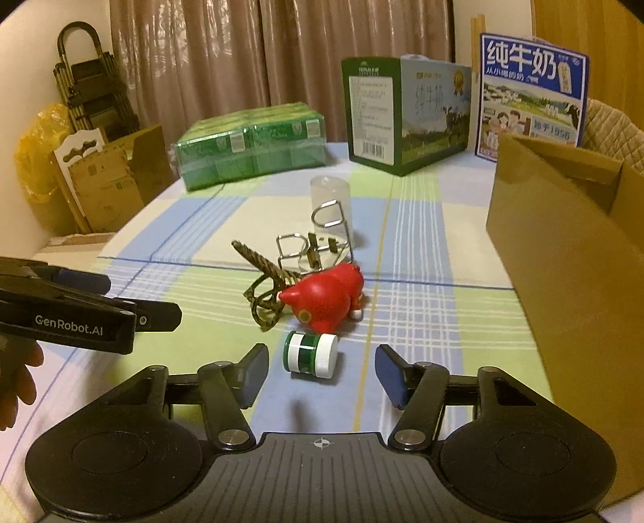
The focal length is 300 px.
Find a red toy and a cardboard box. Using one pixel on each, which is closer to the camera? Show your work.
Red toy: at (327, 297), depth ≈ 22.7 cm
Cardboard box: at (407, 106), depth ≈ 40.5 cm
Compare the depths: 22.7 < 40.5
Closer: red toy
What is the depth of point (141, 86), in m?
1.313
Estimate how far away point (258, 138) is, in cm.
46.9
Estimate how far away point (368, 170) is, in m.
0.504
